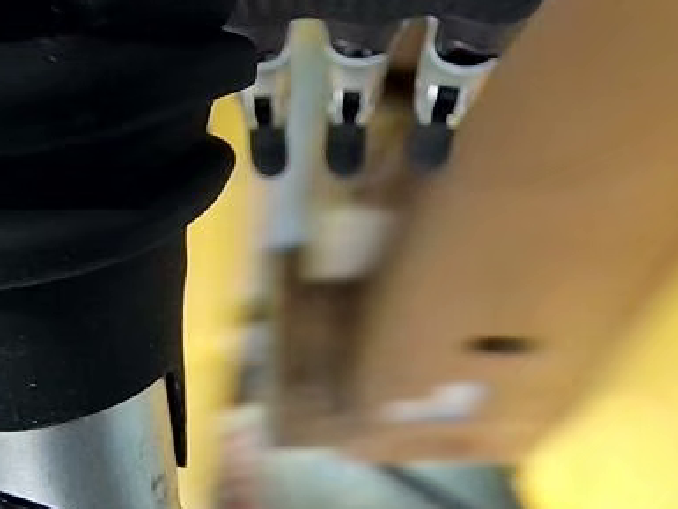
distance from camera to pixel column 147, row 504 (inches) ... 3.2
d_depth(pixel column 173, row 439, pixel column 57, row 390) (inches) ... 0.8
pixel column 115, row 344 range from camera (inches) ... 2.7
